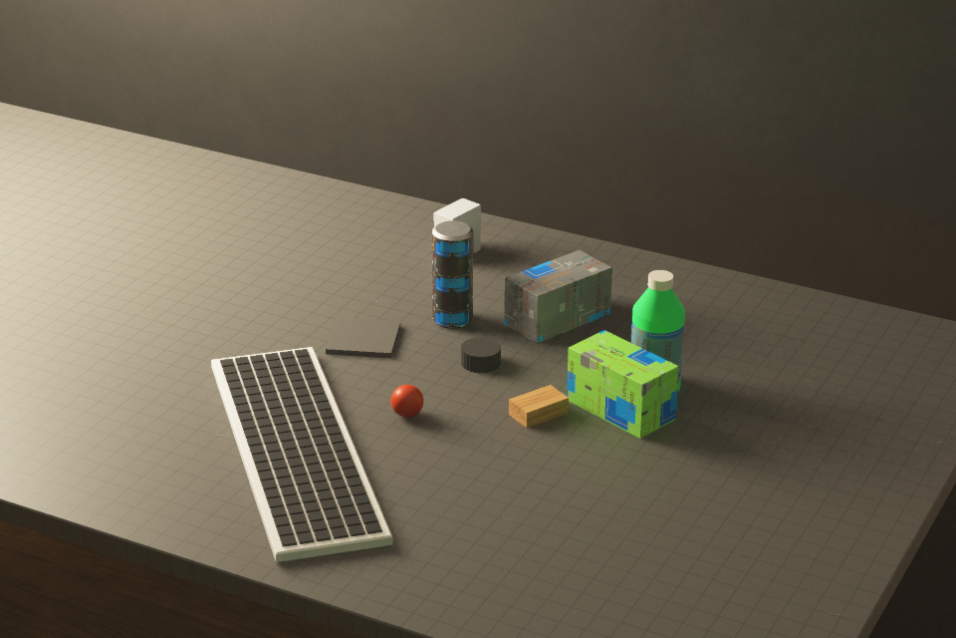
Estimate the box near (622, 383)'s real width, not how big it looks in the image. Roughly is fine. Reply in plain English.
10 centimeters wide.

how long the can near (452, 274) is? Roughly is fine. Reply in plain English.
That's around 14 centimeters.

I'd like to know the width of the can near (452, 274). Roughly is fine. Reply in plain English.
That'd be about 5 centimeters.

Give me the longest visible dimension of the box near (622, 383). Roughly is fine. Reply in plain English.
Probably 15 centimeters.

What's the depth of the box near (622, 383) in this frame? Roughly is fine. Reply in plain English.
The depth is 252 centimeters.

What's the z-distance of the can near (452, 274) from the camera? Roughly is fine. Reply in plain English.
Depth: 272 centimeters.

